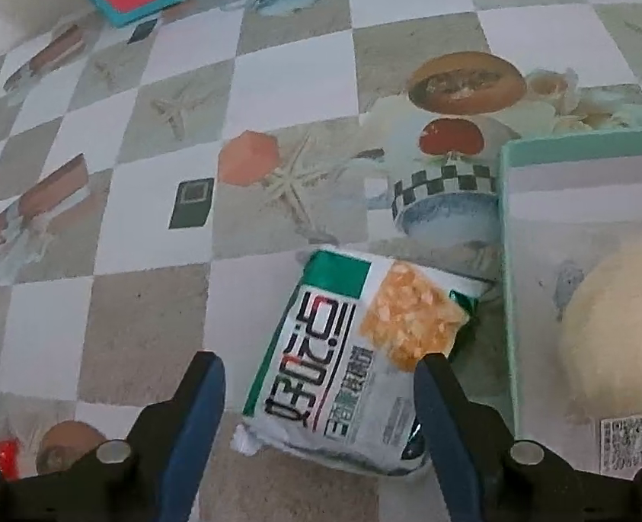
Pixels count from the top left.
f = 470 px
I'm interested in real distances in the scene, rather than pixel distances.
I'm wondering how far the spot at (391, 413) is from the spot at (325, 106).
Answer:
About 14.3 centimetres.
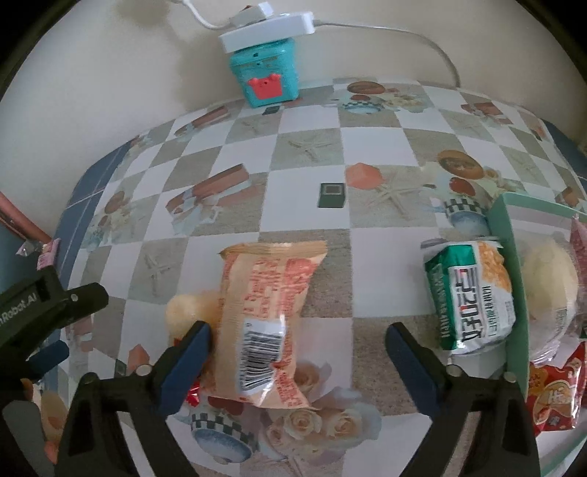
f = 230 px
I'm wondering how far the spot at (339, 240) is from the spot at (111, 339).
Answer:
About 23.0 centimetres.
